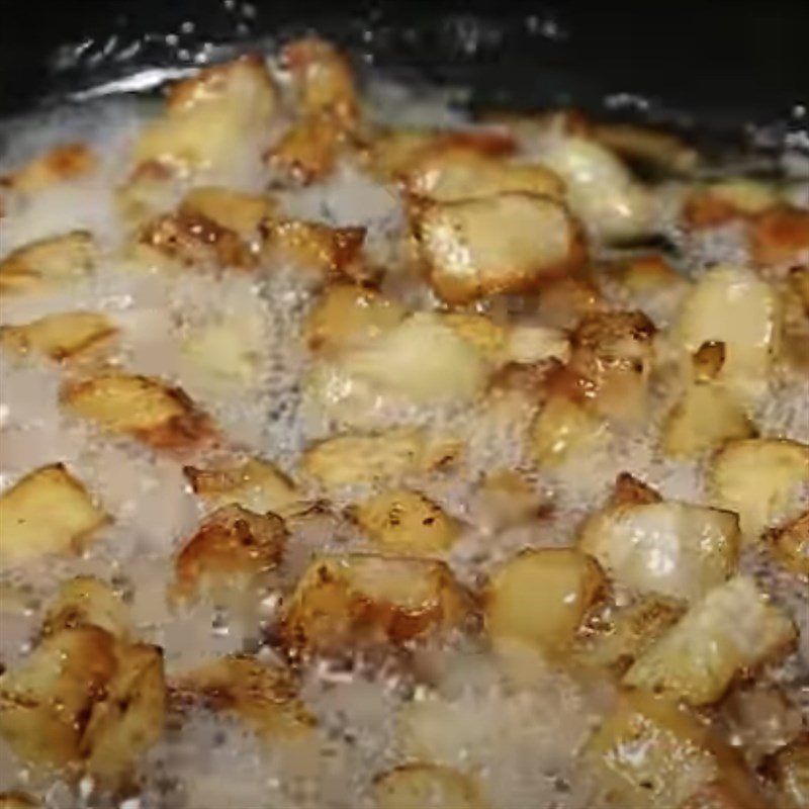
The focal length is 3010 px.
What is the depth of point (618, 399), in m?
0.379
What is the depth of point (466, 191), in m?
0.418
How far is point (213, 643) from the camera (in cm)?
35.5
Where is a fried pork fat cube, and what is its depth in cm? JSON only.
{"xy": [372, 602], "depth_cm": 34.7}
